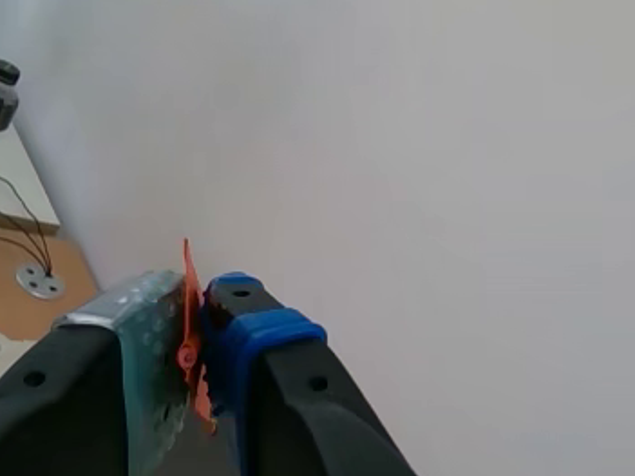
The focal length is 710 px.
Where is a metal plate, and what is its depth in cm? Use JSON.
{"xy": [44, 286], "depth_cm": 102.6}
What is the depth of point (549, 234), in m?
0.627
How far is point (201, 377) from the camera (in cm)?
13.0
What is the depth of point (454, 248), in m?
0.689
